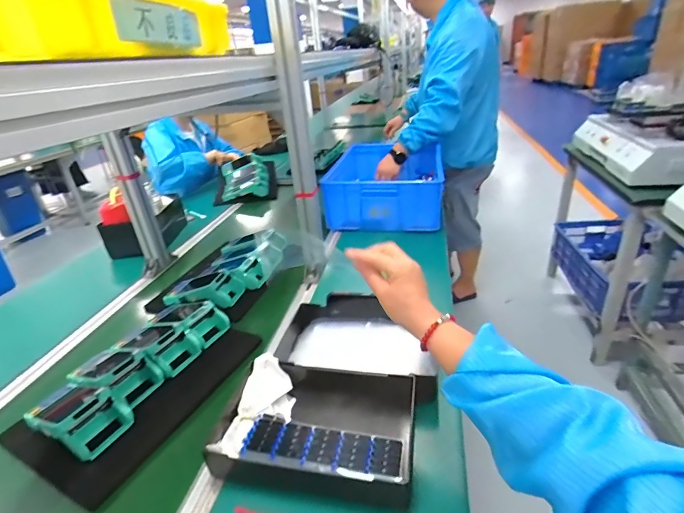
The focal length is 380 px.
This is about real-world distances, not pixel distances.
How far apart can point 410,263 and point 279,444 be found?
0.285 meters

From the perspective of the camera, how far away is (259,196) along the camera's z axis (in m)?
1.471

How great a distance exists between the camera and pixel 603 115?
1.480 m

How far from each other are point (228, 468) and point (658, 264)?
1.603m

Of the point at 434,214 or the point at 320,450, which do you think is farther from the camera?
the point at 434,214

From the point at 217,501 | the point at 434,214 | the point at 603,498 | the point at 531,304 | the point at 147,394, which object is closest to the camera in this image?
the point at 603,498

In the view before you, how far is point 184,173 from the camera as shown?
153.5 cm

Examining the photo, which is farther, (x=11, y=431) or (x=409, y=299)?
(x=11, y=431)

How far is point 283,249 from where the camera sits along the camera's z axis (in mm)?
958

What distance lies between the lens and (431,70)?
4.513 ft

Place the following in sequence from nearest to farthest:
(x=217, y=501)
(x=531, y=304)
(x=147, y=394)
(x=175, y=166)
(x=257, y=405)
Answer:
(x=217, y=501) < (x=257, y=405) < (x=147, y=394) < (x=175, y=166) < (x=531, y=304)

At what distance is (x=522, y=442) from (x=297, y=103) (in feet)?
2.214

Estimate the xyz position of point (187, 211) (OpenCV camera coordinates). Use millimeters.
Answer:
(-557, -162, 1373)

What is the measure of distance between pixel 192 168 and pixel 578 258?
5.574ft

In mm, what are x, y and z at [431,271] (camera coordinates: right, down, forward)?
(263, 46, 1122)

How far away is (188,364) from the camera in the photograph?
2.210 feet

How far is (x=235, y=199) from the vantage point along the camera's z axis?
1.439m

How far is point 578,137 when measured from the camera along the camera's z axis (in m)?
1.649

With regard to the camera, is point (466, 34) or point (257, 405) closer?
point (257, 405)

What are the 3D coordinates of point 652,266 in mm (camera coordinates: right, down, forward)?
(1141, 35, 1397)

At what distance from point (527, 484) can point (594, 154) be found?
151.0 centimetres

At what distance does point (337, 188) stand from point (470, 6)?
2.809 ft

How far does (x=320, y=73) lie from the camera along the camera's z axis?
2355 millimetres
